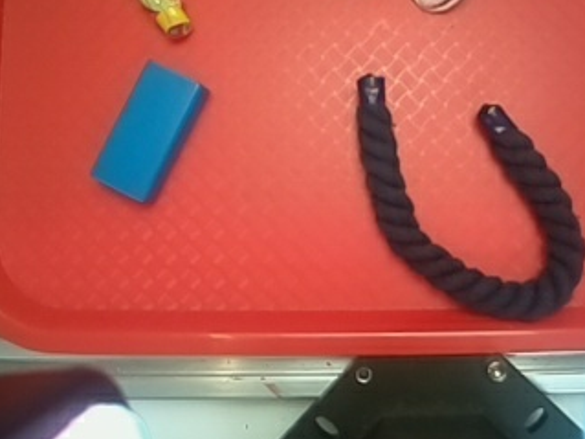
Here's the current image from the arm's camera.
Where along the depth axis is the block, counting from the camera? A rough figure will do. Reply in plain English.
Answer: That's 273 mm.
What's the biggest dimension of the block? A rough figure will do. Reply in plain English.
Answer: It's about 62 mm long.
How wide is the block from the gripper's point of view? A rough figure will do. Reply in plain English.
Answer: Approximately 31 mm.
